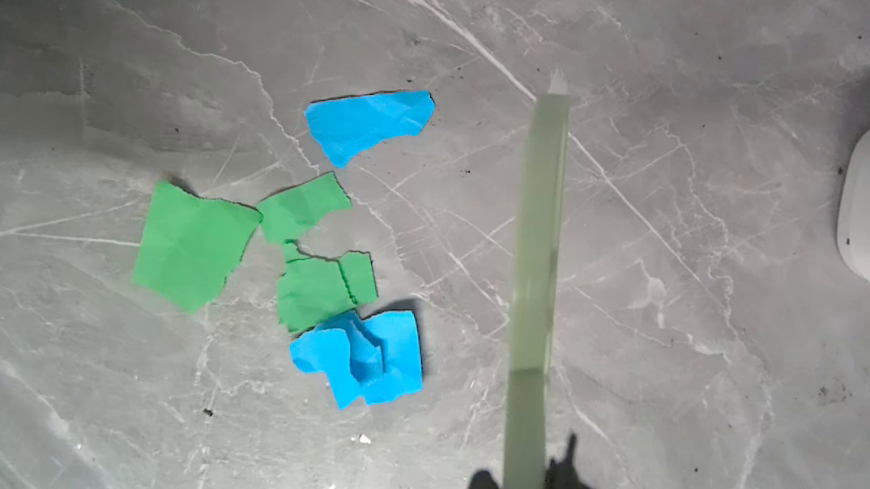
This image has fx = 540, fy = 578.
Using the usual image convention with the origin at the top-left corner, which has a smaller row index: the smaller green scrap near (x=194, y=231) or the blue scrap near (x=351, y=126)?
the blue scrap
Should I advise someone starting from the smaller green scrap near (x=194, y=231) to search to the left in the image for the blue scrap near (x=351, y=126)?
no
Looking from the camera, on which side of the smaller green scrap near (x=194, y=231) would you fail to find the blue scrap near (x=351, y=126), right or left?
left
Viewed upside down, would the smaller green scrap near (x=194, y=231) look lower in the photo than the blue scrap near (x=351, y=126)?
no
